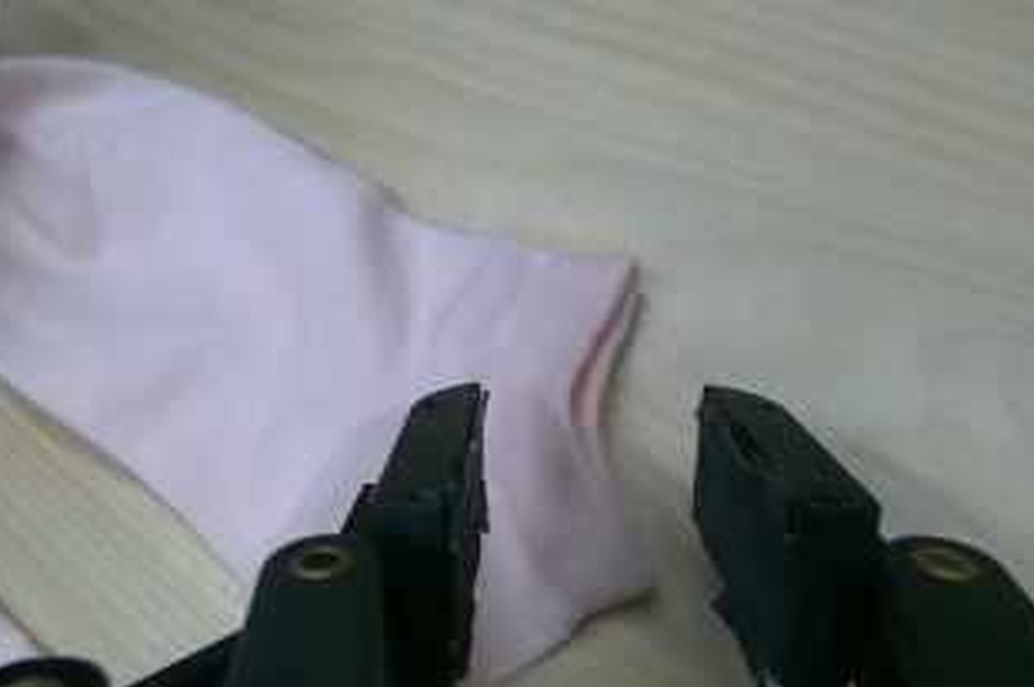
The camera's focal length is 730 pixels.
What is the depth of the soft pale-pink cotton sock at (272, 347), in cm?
15.2
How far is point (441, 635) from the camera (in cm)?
7.2
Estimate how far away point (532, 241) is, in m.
0.149
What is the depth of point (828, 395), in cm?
12.4
